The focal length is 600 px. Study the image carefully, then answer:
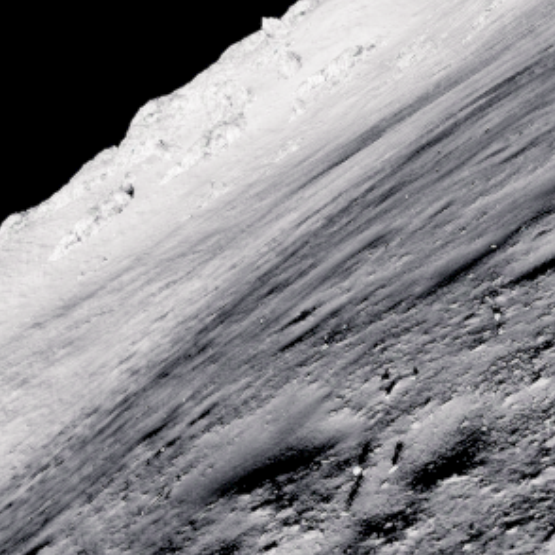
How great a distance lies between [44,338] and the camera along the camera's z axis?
47.3 m

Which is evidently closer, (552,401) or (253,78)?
(552,401)

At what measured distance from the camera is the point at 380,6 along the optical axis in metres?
71.8

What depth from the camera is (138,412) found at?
11.0m

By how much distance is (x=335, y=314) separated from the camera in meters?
6.80

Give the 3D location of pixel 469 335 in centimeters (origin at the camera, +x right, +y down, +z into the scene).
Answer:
(122, 38, 384)

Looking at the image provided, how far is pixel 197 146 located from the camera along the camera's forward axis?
7233cm

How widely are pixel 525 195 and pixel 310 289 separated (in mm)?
3657

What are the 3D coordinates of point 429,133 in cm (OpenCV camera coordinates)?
(462, -425, 1919)

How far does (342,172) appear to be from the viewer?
27.3m

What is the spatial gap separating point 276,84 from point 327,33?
27.3ft

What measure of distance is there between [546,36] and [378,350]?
2448 centimetres

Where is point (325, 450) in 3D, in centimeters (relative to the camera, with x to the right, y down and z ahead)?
(29, 105, 353)

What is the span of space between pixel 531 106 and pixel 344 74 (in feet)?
184

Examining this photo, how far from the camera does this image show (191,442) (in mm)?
5748

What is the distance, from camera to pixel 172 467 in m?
5.42

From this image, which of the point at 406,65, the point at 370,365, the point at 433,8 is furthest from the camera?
the point at 433,8

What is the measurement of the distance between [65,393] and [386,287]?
28225mm

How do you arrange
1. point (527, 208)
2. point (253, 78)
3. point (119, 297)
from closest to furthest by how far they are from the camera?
point (527, 208), point (119, 297), point (253, 78)

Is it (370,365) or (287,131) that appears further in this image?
(287,131)

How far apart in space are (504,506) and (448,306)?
2.37m

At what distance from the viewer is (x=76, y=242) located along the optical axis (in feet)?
234

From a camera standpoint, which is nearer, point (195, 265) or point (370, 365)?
point (370, 365)
